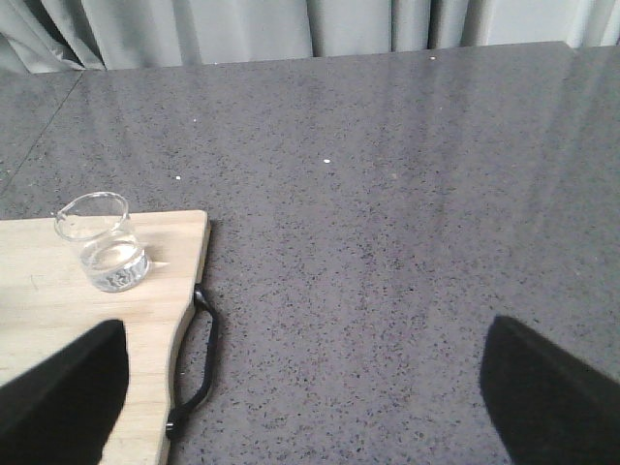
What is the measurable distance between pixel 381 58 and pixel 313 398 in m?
0.500

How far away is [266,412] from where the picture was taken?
301mm

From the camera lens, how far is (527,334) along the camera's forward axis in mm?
103

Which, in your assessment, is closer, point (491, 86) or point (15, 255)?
point (15, 255)

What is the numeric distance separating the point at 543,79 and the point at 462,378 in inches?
17.34

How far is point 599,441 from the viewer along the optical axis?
7.6 centimetres

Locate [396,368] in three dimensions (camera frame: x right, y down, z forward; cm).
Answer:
(5.5, 9.8, 32.0)

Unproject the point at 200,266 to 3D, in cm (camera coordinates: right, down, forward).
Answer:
(-9.1, 3.5, 37.7)

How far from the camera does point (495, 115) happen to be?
21.36 inches

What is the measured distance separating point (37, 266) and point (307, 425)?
24.8 centimetres

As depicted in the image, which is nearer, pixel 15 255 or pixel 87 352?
pixel 87 352

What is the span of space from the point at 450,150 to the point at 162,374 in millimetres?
353

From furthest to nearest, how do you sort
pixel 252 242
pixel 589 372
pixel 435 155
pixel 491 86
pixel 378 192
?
pixel 491 86, pixel 435 155, pixel 378 192, pixel 252 242, pixel 589 372

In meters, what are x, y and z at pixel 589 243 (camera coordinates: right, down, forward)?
(0.227, 0.017, 0.395)

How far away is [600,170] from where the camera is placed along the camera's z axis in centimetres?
46.3

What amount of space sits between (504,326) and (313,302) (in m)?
0.260

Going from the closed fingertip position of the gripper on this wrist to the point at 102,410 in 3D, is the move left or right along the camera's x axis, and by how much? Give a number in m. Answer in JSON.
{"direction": "left", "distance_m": 0.045}

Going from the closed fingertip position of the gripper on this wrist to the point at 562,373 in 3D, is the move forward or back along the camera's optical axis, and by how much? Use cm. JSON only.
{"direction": "back", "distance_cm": 2.9}

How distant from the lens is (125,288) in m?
0.353

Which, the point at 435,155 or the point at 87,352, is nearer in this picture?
the point at 87,352

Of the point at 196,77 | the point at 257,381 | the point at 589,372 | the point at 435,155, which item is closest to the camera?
the point at 589,372

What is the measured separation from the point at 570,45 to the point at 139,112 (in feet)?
1.927

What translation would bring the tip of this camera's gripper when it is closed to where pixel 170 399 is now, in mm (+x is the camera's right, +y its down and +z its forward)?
(-89, 77, 177)

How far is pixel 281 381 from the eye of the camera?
0.317m

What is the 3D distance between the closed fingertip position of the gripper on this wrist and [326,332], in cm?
23.0

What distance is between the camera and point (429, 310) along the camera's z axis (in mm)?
353

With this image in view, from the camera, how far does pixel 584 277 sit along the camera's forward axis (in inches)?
14.52
